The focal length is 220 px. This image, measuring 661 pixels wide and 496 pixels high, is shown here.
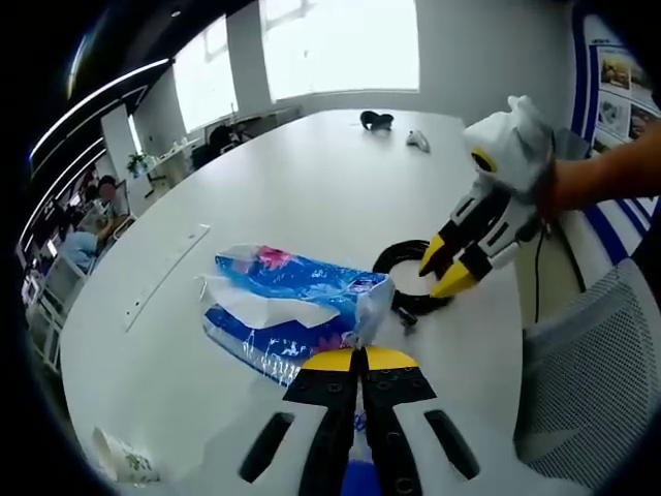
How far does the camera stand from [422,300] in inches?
9.09

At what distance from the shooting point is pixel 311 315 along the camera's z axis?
11.3 centimetres

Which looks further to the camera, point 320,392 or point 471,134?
point 471,134

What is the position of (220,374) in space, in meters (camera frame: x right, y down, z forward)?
(-0.150, 0.137, 0.190)

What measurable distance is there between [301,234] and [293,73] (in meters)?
2.49

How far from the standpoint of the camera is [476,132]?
0.14 meters

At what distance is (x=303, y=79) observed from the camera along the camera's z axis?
5.848 feet

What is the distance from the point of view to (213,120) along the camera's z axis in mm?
2450

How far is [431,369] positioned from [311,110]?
253.9 cm

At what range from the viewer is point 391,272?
280 millimetres

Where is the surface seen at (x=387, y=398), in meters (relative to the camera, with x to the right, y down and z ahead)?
(0.013, 0.050, 0.064)

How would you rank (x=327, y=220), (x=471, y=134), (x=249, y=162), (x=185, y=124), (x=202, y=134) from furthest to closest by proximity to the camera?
1. (x=185, y=124)
2. (x=202, y=134)
3. (x=249, y=162)
4. (x=327, y=220)
5. (x=471, y=134)

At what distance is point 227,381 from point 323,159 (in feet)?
1.95

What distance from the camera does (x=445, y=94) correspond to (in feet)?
4.70

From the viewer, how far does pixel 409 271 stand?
27.9cm

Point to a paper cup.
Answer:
[122, 458]

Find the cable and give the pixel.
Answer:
[405, 271]

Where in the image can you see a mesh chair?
[589, 382]

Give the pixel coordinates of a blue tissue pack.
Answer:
[284, 300]

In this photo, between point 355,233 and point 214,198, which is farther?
point 214,198

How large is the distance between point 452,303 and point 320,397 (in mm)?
216

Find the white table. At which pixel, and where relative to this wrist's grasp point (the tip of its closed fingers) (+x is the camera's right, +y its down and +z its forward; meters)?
[310, 175], offset (-0.102, -0.254, 0.401)
